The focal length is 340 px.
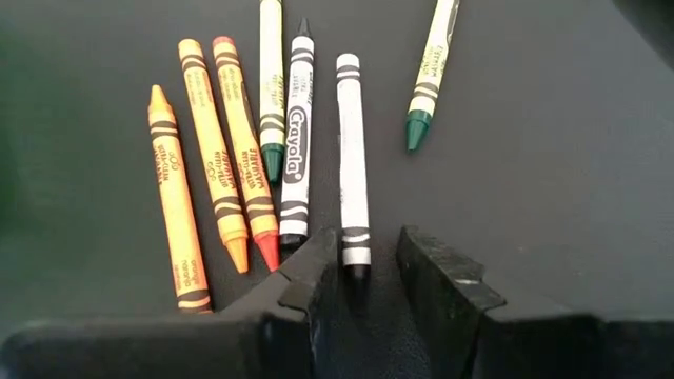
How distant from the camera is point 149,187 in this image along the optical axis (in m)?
0.120

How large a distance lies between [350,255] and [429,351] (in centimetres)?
3.5

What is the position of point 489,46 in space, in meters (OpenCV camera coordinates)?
(0.061, -0.056, 0.136)

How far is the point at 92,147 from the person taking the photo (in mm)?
126

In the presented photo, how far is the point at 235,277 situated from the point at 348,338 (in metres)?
0.040

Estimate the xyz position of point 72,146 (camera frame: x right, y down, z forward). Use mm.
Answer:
(-98, -15, 126)

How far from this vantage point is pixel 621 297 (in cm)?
10.3

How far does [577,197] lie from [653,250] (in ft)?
0.086

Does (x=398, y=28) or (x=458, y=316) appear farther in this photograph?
(x=398, y=28)

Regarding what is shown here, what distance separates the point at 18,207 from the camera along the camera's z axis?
0.389 feet

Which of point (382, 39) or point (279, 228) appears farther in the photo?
point (382, 39)

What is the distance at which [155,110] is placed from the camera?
12.2 cm

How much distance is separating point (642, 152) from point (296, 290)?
0.429 ft

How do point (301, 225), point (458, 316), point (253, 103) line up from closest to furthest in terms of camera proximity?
1. point (458, 316)
2. point (301, 225)
3. point (253, 103)

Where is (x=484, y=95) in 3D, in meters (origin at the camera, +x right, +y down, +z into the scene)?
(0.056, -0.034, 0.129)

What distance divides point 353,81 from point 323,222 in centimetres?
5.4

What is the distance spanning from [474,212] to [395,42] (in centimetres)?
7.5

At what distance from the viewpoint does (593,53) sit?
13.4 centimetres

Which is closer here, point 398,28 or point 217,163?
point 217,163

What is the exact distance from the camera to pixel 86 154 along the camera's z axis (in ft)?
0.410

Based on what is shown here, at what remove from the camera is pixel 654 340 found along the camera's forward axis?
3.5 centimetres

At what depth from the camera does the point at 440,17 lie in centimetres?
13.3

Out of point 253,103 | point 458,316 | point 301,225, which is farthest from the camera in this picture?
point 253,103
